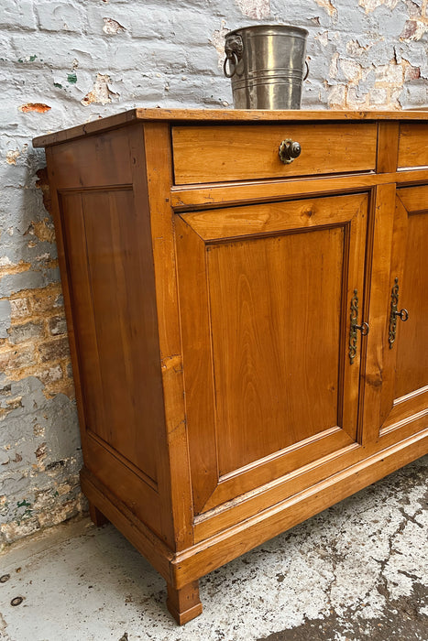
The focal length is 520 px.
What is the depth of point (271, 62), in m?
1.517
